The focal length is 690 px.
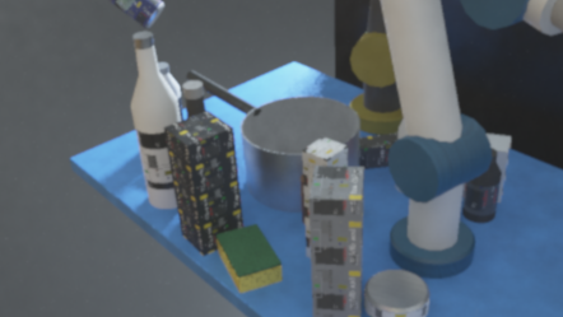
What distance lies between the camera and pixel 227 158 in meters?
1.01

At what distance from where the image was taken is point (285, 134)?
1291mm

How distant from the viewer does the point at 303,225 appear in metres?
1.12

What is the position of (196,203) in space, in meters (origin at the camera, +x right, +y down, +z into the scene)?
(-0.126, 0.066, 1.014)

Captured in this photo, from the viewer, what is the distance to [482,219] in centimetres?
110.3

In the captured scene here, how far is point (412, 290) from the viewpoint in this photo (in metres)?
0.93

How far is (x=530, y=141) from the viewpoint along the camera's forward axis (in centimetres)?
142.7

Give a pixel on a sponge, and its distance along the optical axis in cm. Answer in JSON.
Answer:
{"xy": [249, 257], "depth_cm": 100.4}

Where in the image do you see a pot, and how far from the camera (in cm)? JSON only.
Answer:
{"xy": [285, 135], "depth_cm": 129.2}

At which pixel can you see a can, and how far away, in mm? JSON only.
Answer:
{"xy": [396, 298], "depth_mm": 922}

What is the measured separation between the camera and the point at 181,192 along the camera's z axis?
1047 mm

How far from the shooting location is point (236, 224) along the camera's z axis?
108.1 cm

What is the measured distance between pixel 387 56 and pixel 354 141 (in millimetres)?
216

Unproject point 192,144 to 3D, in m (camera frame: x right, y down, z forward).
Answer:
(-0.125, -0.019, 0.966)
